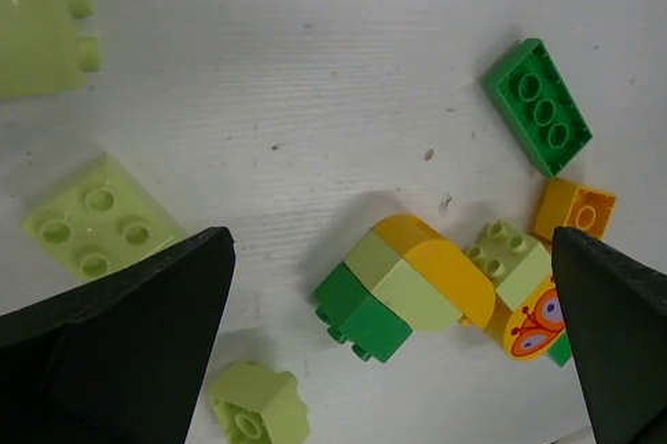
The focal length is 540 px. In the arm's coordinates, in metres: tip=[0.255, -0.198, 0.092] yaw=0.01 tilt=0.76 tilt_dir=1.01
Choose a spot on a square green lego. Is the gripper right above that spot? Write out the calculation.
Square green lego: pixel (358, 318)
Going straight down, the gripper lands at: (303, 172)
Error right in the picture ≈ 0.010 m
Error up in the picture ≈ -0.056 m
Picture right, in the arm's axes = (cos(yaw), sin(yaw)) = (cos(0.01), sin(0.01)) = (1.000, 0.010)
Picture up, in the arm's axes = (-sin(yaw), cos(yaw)) = (-0.010, 1.000)
Move = error right × picture right + error up × picture up = 0.010 × (1.000, 0.010) + (-0.056) × (-0.010, 1.000) = (0.011, -0.056) m
New position = tip + move = (0.255, -0.198) + (0.011, -0.056) = (0.266, -0.254) m
Length of the move = √(0.011² + (-0.056)²) = 0.057 m
Lined up (within 0.02 m)? 0.057 ≥ 0.02, so no
